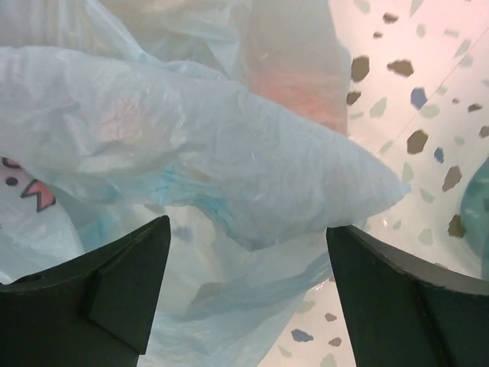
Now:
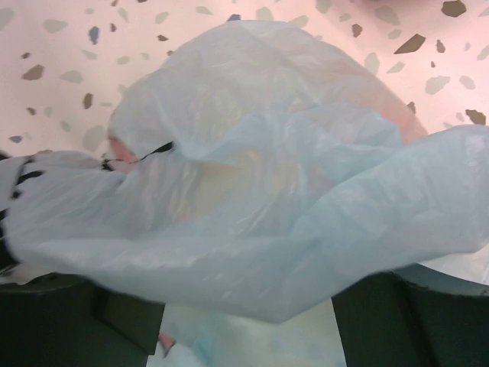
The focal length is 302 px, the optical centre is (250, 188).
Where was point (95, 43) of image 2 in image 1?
out of view
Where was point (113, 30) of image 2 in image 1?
out of view
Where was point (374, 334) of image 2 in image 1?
on the gripper
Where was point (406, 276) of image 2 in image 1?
on the gripper
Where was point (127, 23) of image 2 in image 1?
out of view
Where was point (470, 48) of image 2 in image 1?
out of view
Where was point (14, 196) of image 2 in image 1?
out of view
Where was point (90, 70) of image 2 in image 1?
out of view
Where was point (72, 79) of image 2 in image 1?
out of view
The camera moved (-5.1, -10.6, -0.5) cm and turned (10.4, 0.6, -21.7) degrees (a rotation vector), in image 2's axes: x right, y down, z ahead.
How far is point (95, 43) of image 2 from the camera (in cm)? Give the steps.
Match in image 1: out of view, so can't triangulate
Estimated depth ≈ 25.7 cm
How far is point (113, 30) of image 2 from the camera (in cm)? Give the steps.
Match in image 1: out of view, so can't triangulate
Estimated depth ≈ 25.6 cm
